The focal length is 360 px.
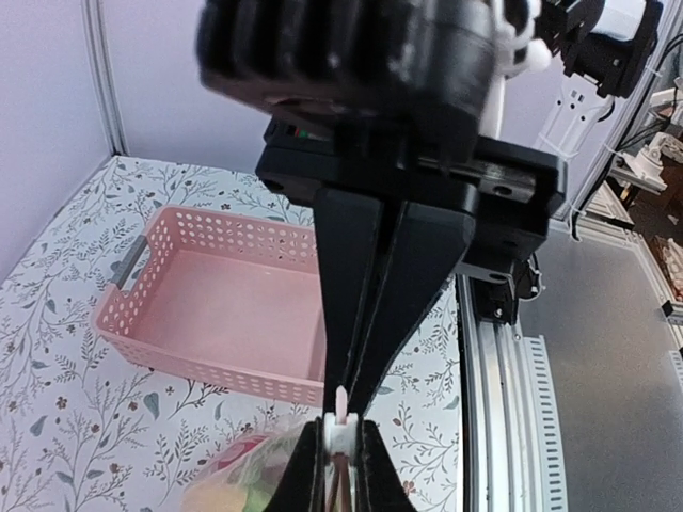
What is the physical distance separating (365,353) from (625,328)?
0.668 meters

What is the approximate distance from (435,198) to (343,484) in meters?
0.079

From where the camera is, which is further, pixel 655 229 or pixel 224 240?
pixel 655 229

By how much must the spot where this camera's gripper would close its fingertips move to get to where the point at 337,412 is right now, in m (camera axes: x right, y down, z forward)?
(0.000, -0.006, 0.003)

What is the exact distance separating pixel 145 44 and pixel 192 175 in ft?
0.916

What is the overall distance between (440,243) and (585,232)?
31.32 inches

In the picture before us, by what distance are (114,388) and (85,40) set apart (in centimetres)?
63.0

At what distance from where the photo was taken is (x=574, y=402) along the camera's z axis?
1.342ft

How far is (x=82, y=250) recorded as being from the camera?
48.5 centimetres

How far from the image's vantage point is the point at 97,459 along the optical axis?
294 mm

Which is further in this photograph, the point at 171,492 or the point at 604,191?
the point at 604,191

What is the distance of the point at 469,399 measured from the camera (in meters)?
0.415

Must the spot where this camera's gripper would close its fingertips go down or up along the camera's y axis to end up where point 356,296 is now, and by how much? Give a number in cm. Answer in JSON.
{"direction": "up", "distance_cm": 3.9}

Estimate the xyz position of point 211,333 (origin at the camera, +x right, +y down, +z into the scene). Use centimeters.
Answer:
(-15.8, 10.2, 42.8)

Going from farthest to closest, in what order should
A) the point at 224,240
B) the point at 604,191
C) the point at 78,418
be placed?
the point at 604,191 → the point at 224,240 → the point at 78,418

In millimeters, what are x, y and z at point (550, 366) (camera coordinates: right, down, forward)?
(307, 167, 448)

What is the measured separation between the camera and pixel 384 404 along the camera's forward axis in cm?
39.5

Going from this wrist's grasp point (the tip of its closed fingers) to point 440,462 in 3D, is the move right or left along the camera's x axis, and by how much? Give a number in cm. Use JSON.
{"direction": "right", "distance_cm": 11.4}

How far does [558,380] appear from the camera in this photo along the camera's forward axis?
433mm

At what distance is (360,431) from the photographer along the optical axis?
86 mm

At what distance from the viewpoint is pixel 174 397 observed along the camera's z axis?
0.365 metres

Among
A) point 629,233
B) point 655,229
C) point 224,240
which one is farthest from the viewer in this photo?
point 655,229

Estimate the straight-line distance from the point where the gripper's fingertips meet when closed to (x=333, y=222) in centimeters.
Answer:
6.1

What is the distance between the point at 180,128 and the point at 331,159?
2.217ft

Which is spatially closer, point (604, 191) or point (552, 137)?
point (552, 137)

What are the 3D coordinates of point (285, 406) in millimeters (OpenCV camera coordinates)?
(-59, 175, 380)

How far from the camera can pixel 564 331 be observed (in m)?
0.495
